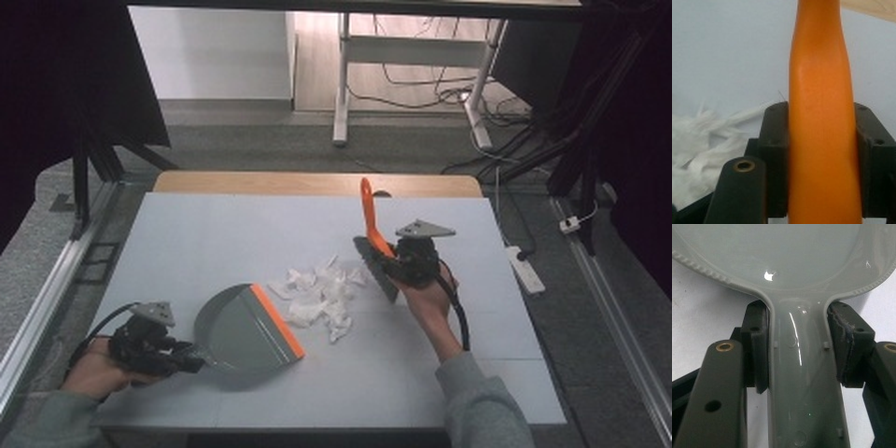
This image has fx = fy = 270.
Operator: What's the z-distance of the orange brush handle at <821, 114> from the camera (cm)?
Robot: 8.8 centimetres.
Operator: What's farther from the viewpoint: the point at <866, 111> or the point at <858, 96>?
Robot: The point at <858, 96>.
Operator: Find the distance between the point at <890, 100> and the camera. I need it in cm.
Robot: 22.0 centimetres.
Operator: Looking at this photo, what's the depth of the point at <853, 66> (cm)?
Robot: 25.0 centimetres.
Operator: camera to the point at <674, 110> distance pls
I need it in cm.
Robot: 23.5 centimetres.
Operator: Do you think the point at <857, 217> or the point at <889, 105> is closer to the camera?
Robot: The point at <857, 217>.
Operator: Estimate the distance that separates the orange brush handle at <821, 114> and the point at <890, 100>. I need it in cm.
Robot: 15.4 centimetres.
